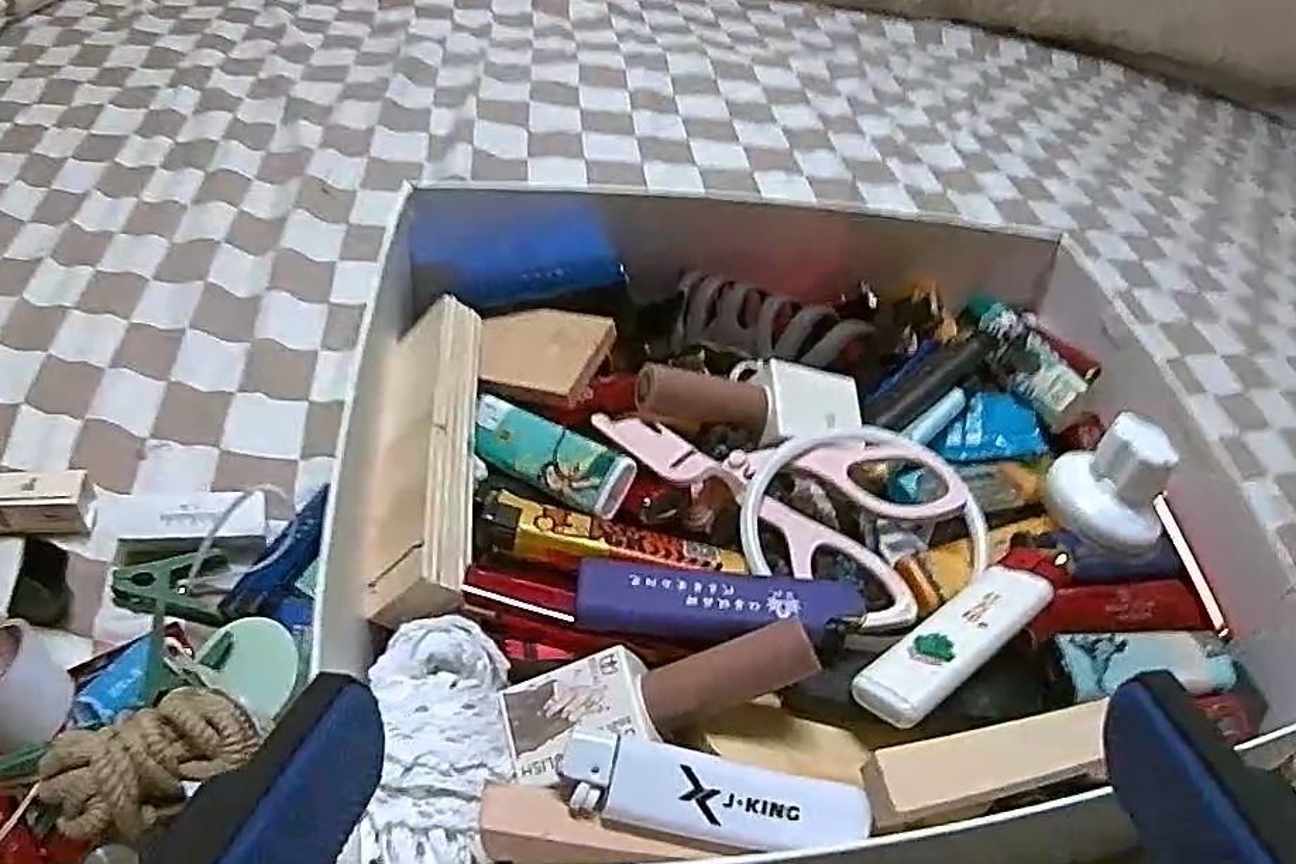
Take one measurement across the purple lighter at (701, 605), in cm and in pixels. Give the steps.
True span ≈ 7.6 cm
Edges: (577, 593), (852, 620)
Span in pixels = sqrt((852 - 577)^2 + (620 - 593)^2) = 276 px
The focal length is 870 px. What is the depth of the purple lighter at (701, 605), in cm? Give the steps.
Depth = focal length * true span / span in pixels = 870 * 7.6 / 276 = 24.0 cm
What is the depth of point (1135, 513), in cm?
29.2
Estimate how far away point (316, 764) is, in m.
0.09
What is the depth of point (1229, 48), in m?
0.97
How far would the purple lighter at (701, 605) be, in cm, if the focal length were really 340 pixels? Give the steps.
Depth = focal length * true span / span in pixels = 340 * 7.6 / 276 = 9.4 cm
